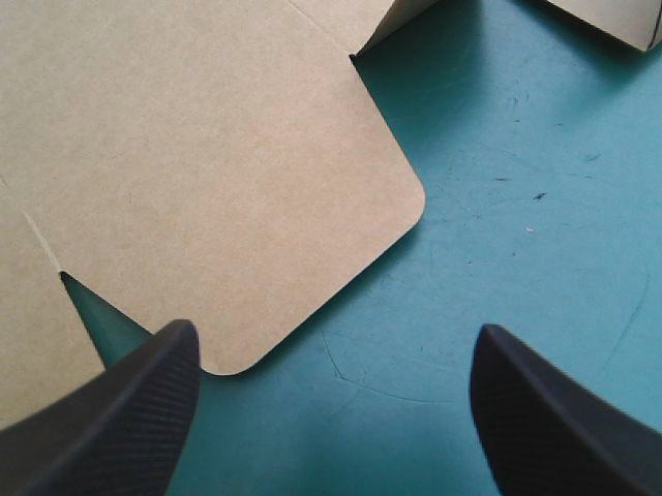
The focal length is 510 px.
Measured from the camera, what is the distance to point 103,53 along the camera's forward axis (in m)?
0.292

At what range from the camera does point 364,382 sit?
0.212m

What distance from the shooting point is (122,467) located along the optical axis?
0.083 metres

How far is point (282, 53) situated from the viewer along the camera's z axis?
28.3cm

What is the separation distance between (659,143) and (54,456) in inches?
10.69

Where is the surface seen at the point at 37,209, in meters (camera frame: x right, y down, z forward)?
(-0.145, -0.007, 0.257)

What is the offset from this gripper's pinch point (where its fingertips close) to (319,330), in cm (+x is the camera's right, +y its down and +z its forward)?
(-0.6, 1.4, 10.0)

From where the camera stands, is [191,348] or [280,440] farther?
[280,440]

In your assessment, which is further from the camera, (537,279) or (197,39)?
(197,39)

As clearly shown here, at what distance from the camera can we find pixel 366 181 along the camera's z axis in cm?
25.0

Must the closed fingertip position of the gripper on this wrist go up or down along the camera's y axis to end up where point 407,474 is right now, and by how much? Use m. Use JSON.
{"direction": "down", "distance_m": 0.064}

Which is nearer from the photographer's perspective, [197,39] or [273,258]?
[273,258]

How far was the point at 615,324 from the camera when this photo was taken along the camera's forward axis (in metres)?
0.214

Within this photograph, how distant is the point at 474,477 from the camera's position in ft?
0.641

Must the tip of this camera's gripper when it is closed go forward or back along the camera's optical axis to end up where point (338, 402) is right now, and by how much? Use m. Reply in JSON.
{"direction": "forward", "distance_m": 0.088}

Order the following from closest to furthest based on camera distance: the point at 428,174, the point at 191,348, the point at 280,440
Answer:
the point at 191,348 < the point at 280,440 < the point at 428,174

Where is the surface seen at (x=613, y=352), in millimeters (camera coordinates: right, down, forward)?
(115, 52, 210)

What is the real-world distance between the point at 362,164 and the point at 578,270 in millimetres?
109

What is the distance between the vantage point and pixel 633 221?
231 millimetres

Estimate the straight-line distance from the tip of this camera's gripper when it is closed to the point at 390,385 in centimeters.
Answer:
9.8

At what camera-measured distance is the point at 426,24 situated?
0.935ft

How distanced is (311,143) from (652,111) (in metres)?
0.168

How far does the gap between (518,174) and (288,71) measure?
131 millimetres

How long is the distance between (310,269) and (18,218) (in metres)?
0.149

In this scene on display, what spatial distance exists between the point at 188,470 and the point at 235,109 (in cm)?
17.2

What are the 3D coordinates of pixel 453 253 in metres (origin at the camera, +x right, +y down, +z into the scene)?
(0.056, 0.013, 0.232)

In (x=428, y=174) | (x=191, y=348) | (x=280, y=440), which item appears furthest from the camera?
(x=428, y=174)
